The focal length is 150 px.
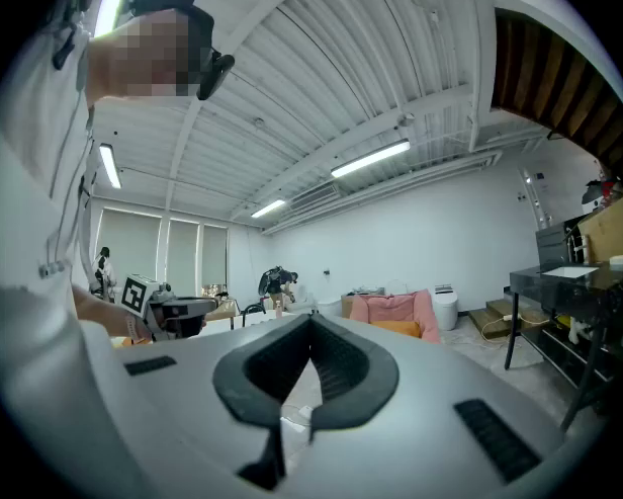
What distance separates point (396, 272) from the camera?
2.65 metres

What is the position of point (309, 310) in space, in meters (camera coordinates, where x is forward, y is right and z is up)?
(3.589, -0.039, -1.472)

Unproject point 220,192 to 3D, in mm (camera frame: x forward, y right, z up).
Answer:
(2742, -1856, 1137)

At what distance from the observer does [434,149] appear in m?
1.83

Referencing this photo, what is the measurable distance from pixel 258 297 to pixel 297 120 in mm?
4442

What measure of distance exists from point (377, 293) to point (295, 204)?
251.6 cm

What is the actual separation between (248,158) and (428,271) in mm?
3542

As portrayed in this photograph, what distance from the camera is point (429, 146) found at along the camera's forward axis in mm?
1786

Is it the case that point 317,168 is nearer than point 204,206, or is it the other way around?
point 317,168

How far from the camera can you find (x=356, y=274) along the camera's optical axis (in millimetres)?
3175

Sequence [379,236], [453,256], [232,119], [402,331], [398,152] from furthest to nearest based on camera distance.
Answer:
[379,236]
[453,256]
[398,152]
[232,119]
[402,331]

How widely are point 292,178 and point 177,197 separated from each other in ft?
9.11

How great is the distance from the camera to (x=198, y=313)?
236mm

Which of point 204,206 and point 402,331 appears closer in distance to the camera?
point 402,331

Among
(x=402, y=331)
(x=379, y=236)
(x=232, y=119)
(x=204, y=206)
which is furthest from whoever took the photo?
(x=204, y=206)

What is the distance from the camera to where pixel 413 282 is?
8.012ft

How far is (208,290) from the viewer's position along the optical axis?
350.2 centimetres

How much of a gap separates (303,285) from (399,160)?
3408 mm

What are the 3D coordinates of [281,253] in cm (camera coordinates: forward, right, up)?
(479.1, -94.4, -13.1)

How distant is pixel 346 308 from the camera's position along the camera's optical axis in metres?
2.43

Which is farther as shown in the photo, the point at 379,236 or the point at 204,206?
the point at 204,206

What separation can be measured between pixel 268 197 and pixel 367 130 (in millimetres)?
2487

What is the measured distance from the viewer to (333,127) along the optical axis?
5.286 feet
